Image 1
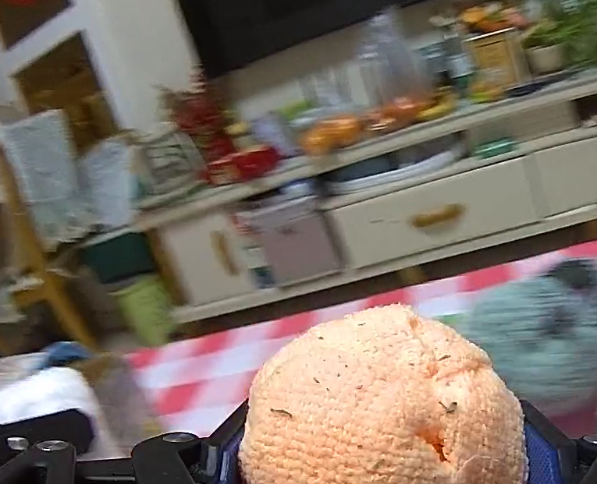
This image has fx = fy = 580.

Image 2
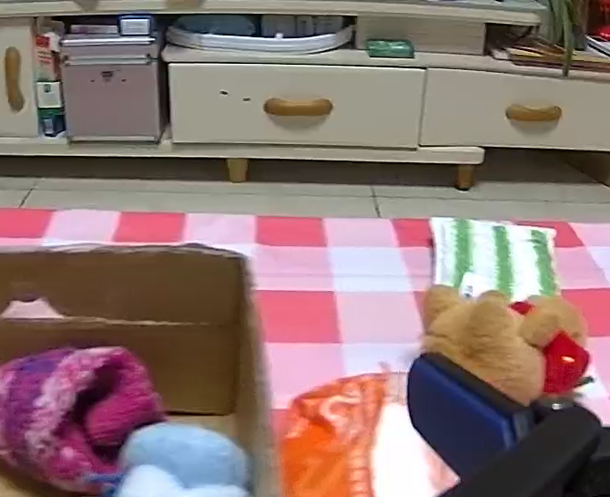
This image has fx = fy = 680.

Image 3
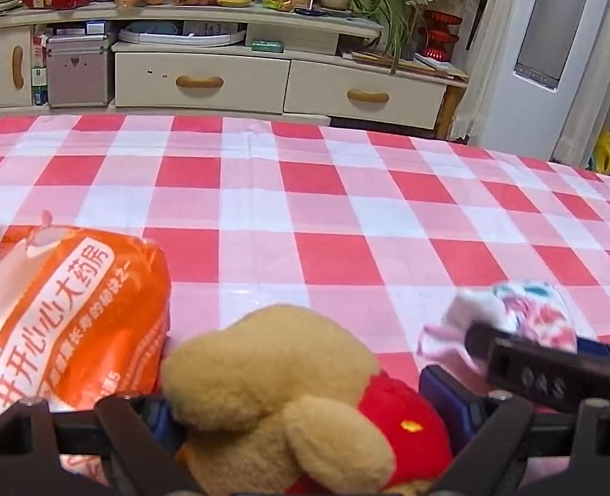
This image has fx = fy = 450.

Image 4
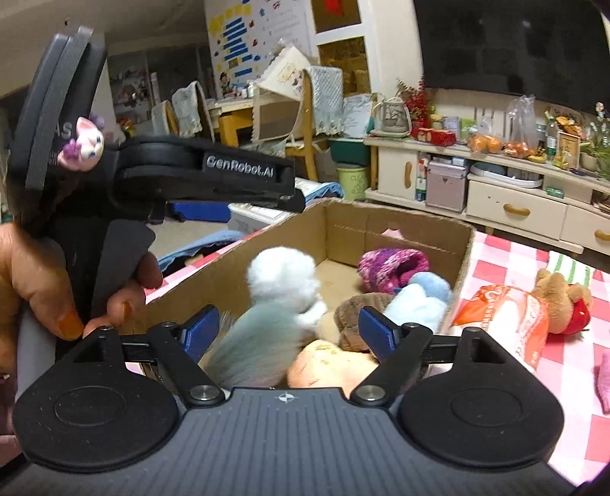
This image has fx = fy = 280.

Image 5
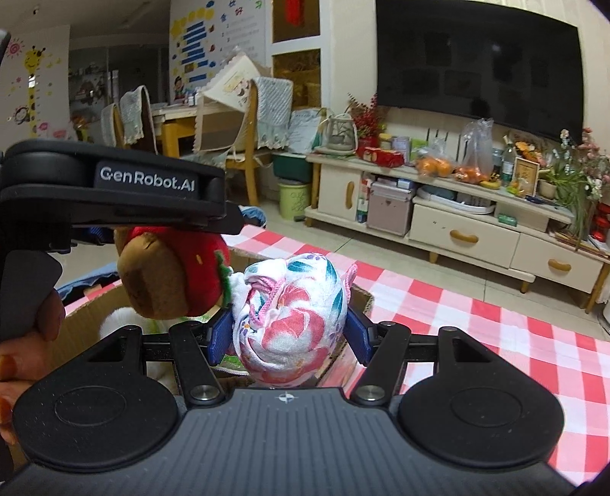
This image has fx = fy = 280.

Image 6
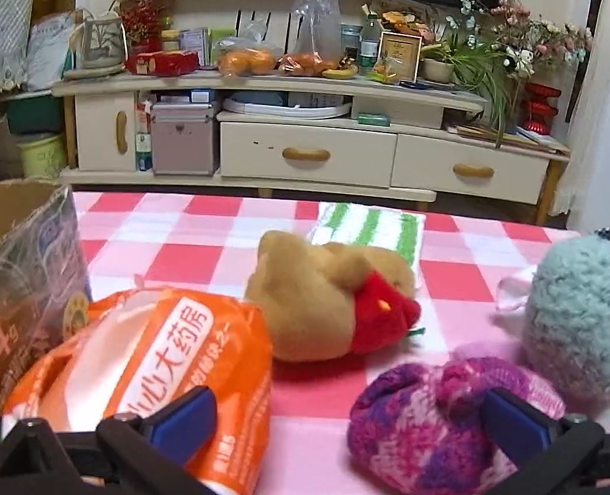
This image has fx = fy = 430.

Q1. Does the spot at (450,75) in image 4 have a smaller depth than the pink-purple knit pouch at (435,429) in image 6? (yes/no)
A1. No

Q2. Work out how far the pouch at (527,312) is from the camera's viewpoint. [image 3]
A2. Roughly 0.21 metres

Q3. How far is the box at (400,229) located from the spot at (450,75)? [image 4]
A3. Roughly 1.34 metres

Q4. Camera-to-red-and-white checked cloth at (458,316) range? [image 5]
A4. Roughly 0.33 metres

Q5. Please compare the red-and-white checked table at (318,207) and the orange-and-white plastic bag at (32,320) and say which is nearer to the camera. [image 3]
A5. The orange-and-white plastic bag

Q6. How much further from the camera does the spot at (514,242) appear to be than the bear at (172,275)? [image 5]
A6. Roughly 0.79 metres

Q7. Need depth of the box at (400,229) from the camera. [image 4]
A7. Roughly 0.31 metres

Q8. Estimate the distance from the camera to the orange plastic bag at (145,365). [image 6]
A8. Roughly 0.13 metres

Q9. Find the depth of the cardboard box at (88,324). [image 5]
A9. Roughly 0.20 metres

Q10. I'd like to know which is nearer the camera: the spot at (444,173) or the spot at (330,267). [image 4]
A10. The spot at (330,267)

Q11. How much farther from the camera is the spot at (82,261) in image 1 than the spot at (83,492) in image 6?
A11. 1.76 metres

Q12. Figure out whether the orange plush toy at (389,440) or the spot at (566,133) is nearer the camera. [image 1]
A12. The orange plush toy at (389,440)

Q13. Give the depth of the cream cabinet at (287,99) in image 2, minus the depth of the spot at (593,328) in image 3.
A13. 1.04 metres

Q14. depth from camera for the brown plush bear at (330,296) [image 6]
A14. Roughly 0.20 metres

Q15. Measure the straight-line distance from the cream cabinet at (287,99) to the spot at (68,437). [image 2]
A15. Roughly 1.12 metres

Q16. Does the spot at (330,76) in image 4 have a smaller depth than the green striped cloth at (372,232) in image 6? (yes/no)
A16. No

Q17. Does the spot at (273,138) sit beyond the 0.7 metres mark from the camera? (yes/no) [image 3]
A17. No

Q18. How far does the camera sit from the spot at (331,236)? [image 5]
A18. Roughly 1.49 metres

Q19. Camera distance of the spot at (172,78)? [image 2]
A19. Roughly 1.27 metres

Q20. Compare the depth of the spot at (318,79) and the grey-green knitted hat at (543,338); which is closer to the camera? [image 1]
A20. The grey-green knitted hat at (543,338)

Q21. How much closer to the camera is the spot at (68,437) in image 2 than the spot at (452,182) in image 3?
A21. 0.15 metres

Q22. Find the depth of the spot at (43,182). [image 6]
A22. Roughly 0.19 metres

